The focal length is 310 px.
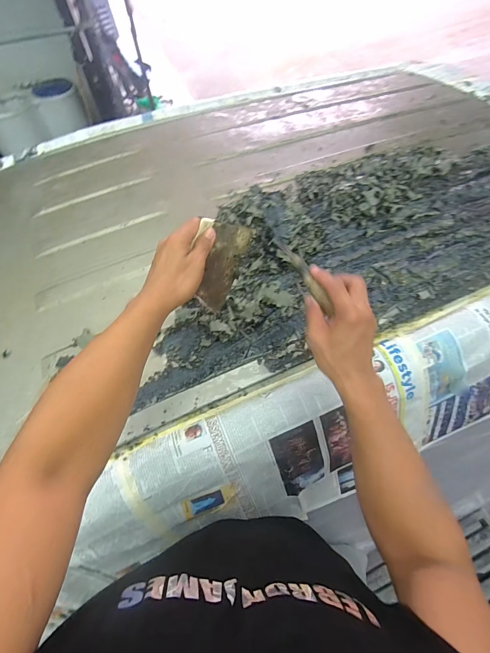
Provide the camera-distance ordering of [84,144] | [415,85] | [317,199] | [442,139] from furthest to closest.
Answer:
[415,85]
[84,144]
[442,139]
[317,199]

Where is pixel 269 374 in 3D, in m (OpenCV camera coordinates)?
(0.041, 0.081, 0.525)

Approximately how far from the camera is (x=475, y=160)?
786 mm

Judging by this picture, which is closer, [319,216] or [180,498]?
[180,498]

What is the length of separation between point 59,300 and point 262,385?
1.431 ft

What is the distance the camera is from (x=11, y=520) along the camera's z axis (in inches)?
8.72

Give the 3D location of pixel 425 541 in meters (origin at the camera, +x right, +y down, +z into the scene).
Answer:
(0.180, 0.214, 0.314)

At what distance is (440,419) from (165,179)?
2.697 feet

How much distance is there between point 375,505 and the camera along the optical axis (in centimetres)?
35.2

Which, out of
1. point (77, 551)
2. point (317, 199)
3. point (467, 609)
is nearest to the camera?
point (467, 609)

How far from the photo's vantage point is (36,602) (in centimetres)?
20.1

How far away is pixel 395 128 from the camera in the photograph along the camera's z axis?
888mm

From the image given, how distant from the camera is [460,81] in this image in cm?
107.2

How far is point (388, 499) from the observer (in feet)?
1.11

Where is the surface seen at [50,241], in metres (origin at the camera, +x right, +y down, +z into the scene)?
(-0.435, -0.190, 0.703)

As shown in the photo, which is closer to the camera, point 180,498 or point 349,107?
point 180,498

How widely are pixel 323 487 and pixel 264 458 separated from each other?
17.0cm

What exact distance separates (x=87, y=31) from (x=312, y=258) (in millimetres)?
2202

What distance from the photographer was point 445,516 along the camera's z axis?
314 millimetres

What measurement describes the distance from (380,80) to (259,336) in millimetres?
1153

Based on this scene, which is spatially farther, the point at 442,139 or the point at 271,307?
the point at 442,139

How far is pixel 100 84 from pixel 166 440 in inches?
91.63

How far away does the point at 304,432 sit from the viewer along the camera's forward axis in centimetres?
49.7
